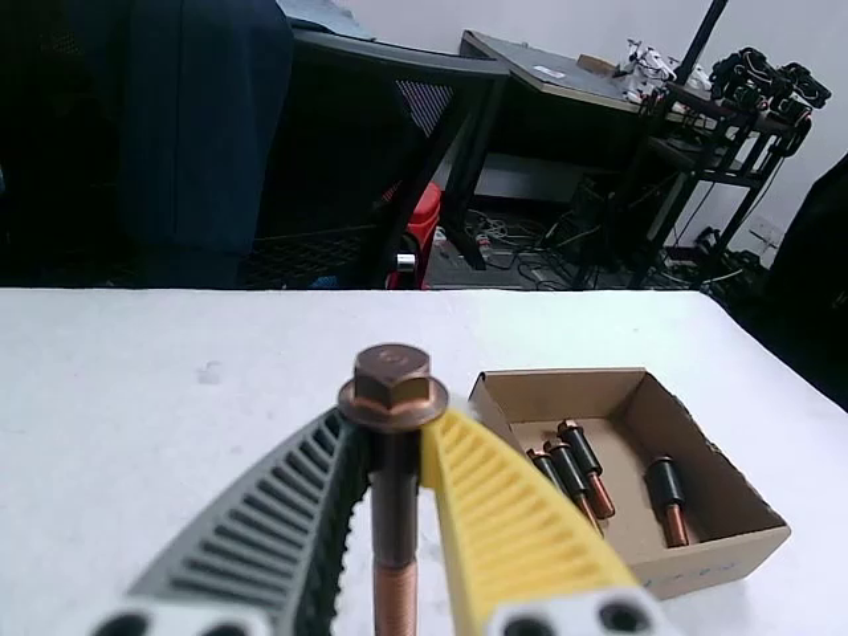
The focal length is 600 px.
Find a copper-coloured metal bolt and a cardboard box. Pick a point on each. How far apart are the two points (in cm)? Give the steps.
Copper-coloured metal bolt: pixel (573, 433), depth ~ 40.8 cm
Cardboard box: pixel (634, 423), depth ~ 45.2 cm
Difference across the image ~ 5.6 cm
Depth difference = 45.2 - 40.8 = 4.4 cm
Straight-line distance = sqrt(difference across the image**2 + depth difference**2) = sqrt(5.6**2 + 4.4**2) = 7.1 cm
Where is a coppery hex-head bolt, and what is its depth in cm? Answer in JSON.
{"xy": [392, 396], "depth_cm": 11.2}
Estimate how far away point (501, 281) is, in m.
2.032
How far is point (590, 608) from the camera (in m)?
0.077
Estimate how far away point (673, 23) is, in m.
2.188
